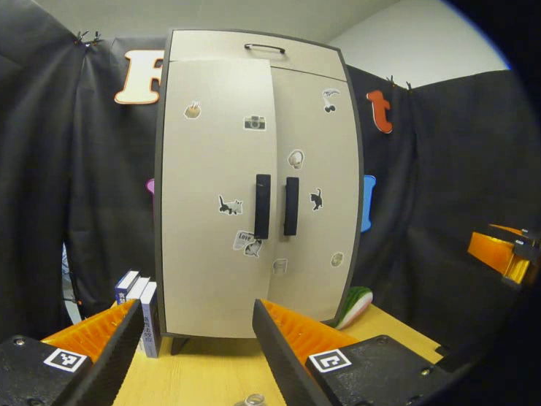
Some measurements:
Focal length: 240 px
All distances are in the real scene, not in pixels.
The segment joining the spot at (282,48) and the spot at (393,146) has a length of 798 mm.
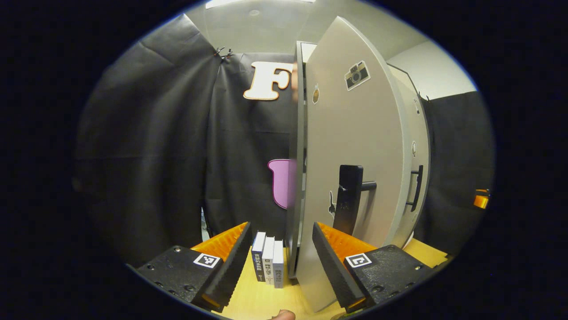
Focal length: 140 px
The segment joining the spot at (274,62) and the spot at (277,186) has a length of 759 mm.
